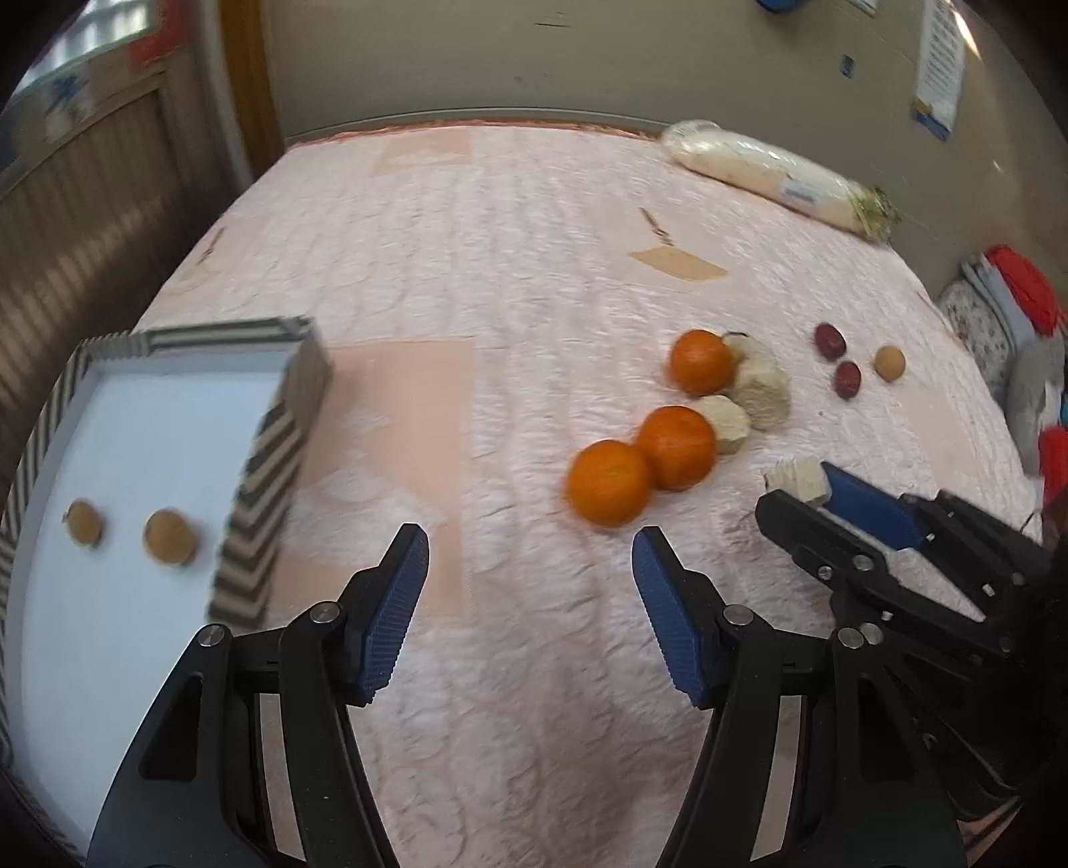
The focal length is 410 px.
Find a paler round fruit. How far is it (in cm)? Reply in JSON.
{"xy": [609, 477], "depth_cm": 13.9}
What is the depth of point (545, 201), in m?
0.295
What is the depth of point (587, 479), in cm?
14.1
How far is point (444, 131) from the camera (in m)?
0.400
